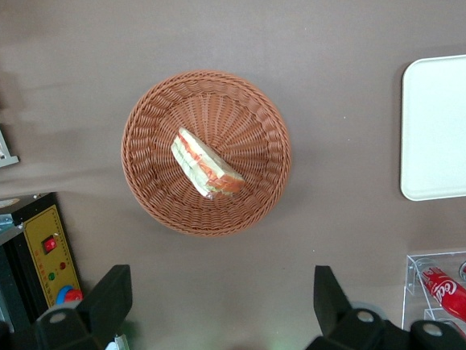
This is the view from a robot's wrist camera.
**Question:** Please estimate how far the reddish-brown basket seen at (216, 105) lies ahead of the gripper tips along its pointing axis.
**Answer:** 42.0 cm

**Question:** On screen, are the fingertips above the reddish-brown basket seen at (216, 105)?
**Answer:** no

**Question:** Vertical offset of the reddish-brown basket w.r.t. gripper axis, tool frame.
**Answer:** 10.1 cm up

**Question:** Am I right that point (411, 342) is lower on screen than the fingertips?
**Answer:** yes

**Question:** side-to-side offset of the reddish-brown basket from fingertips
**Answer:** 4.2 cm to the left

